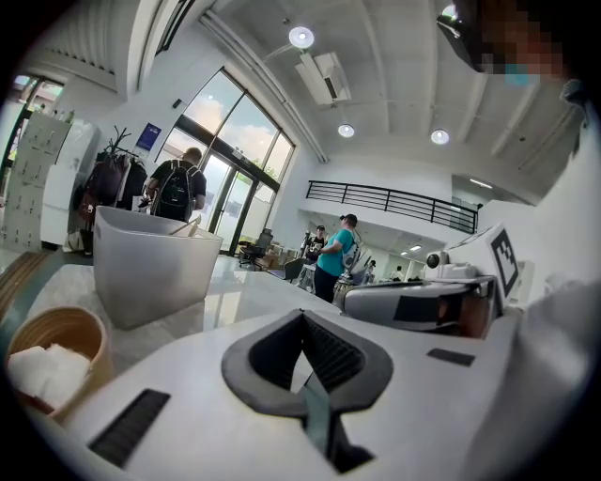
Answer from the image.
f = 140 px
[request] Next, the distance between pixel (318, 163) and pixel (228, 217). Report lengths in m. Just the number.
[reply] 4.49
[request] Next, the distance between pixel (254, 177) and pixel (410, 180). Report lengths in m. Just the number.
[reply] 5.08
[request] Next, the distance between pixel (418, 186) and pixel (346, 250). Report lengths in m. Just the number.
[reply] 4.11
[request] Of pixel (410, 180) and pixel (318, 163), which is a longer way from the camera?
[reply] pixel (318, 163)
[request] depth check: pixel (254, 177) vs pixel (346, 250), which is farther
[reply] pixel (254, 177)
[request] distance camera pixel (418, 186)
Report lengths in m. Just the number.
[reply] 3.70
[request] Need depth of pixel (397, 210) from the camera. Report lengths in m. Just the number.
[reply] 3.98
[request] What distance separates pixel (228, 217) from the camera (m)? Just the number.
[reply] 3.63
